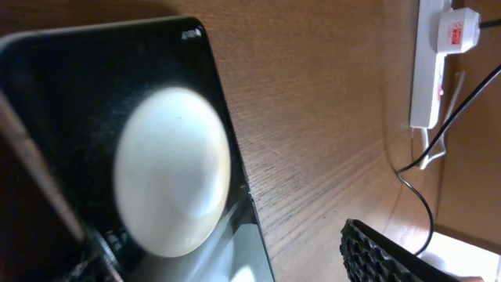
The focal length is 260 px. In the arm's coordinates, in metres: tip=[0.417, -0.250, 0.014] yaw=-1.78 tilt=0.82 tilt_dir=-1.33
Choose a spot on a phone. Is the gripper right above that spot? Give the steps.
Phone: at (82, 71)
Going straight down, the gripper lands at: (200, 206)
Offset right in the image ≈ -0.046 m
Offset up in the image ≈ 0.055 m
Image right, in the arm's axes = (cos(yaw), sin(yaw)) = (cos(-1.78), sin(-1.78)) = (-0.208, -0.978)
Image up, in the arm's axes = (-sin(yaw), cos(yaw)) = (0.978, -0.208)
Move = offset right × image right + offset up × image up = -0.046 × (-0.208, -0.978) + 0.055 × (0.978, -0.208) = (0.063, 0.034) m
Goal = tip + move = (0.417, -0.250) + (0.063, 0.034) = (0.480, -0.216) m
Distance to move = √(0.063² + 0.034²) = 0.072 m
Lined up (within 0.02 m)? 0.072 ≥ 0.02, so no
